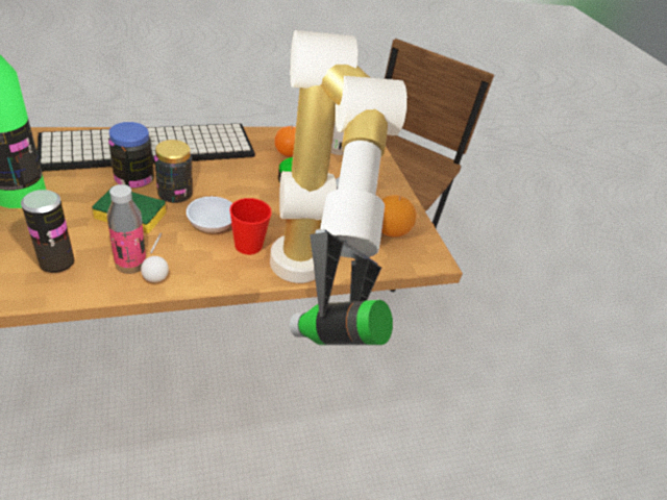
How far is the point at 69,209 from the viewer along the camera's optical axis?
3.236 ft

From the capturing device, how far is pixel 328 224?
0.644 m

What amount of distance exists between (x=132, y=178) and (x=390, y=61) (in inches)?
55.43

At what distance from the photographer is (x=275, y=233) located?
1023mm

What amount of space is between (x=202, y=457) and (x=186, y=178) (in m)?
0.988

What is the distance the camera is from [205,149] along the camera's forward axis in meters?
1.168

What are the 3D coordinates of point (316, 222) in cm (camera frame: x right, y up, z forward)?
(-2.8, 4.5, 87.8)

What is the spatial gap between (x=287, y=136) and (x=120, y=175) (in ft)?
1.171

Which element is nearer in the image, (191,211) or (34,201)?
(34,201)

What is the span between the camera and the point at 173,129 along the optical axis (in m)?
1.213

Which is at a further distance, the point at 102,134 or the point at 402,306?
the point at 402,306

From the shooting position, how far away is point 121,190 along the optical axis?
31.93 inches

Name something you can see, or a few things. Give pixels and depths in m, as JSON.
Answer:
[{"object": "jar", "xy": [173, 171], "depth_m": 0.989}, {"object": "ball", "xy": [154, 269], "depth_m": 0.860}, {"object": "keyboard", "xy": [97, 154], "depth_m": 1.095}, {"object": "cup", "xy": [249, 232], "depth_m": 0.924}]

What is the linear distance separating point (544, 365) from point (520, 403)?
0.778ft

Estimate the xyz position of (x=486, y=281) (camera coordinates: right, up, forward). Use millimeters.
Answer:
(686, -143, 2413)

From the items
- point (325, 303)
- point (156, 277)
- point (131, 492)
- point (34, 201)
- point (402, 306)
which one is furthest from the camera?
point (402, 306)

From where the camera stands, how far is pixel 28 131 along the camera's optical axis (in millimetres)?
913

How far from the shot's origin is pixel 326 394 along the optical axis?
185.8 cm
